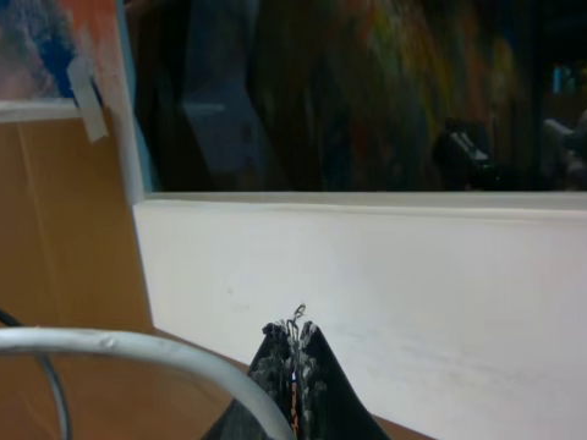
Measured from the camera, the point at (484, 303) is 0.528 meters away.
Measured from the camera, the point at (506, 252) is 0.500 meters away.
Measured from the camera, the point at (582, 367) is 0.472 meters away.
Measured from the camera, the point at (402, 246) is 0.585 meters away.
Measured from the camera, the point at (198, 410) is 0.733 meters away.
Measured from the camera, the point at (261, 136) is 0.888 meters away.
